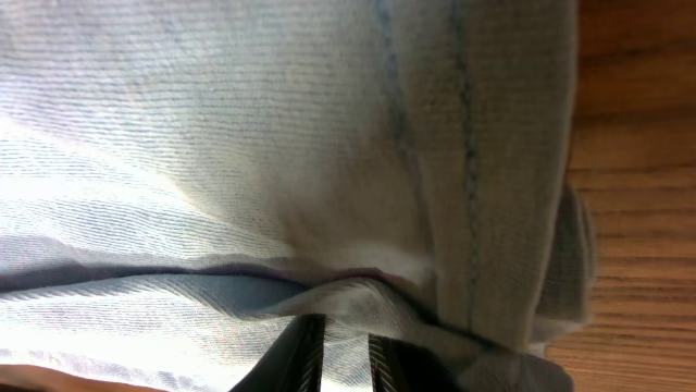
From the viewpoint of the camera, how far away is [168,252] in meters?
0.092

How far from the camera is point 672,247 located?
6.2 cm

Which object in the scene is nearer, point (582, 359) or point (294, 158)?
point (294, 158)

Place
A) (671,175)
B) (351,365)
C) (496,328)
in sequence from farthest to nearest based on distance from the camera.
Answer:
(351,365) > (496,328) > (671,175)

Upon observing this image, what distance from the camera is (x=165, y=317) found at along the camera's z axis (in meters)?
0.109

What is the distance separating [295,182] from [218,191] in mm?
18

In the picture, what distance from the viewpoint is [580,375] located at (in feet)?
0.328

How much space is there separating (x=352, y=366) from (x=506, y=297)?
0.053m

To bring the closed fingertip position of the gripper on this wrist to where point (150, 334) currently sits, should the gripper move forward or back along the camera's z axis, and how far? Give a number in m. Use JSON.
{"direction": "forward", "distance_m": 0.024}

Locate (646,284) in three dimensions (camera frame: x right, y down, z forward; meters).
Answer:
(0.060, 0.018, 0.069)

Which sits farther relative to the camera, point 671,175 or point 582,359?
point 582,359

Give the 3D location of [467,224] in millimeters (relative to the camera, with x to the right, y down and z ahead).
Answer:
(22, 5, 64)

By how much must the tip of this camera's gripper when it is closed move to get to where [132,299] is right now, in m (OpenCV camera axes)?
(-0.066, -0.002, 0.013)

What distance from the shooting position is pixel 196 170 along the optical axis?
0.224 feet

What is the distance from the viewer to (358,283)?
0.262 feet

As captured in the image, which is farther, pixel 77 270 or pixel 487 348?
pixel 77 270

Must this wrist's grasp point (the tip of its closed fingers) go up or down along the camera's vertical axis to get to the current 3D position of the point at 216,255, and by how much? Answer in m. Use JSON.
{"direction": "up", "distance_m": 0.020}

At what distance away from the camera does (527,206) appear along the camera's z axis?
59 millimetres

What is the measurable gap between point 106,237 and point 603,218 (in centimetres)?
11.4

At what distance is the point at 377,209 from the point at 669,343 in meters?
0.077

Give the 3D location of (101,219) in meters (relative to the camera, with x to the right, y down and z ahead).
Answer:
(-0.062, 0.006, 0.090)

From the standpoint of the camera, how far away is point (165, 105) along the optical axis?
0.197 ft

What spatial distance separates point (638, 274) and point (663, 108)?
0.123 ft

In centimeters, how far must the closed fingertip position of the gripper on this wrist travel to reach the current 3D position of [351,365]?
1.8

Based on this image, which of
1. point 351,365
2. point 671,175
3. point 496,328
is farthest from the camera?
point 351,365

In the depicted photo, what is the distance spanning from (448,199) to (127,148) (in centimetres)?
6.1

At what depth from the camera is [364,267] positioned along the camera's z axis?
7.9 cm
